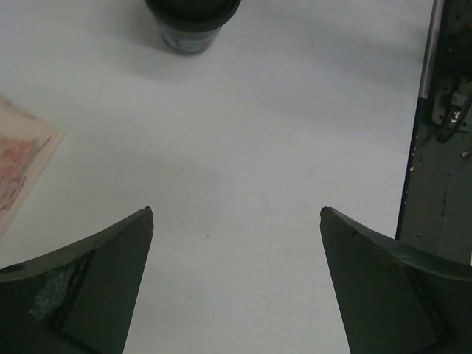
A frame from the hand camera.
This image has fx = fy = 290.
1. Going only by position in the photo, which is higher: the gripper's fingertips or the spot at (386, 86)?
the spot at (386, 86)
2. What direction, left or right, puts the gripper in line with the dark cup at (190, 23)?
left
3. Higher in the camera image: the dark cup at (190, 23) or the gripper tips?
the dark cup at (190, 23)
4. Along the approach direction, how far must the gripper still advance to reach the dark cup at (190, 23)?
6.1 inches
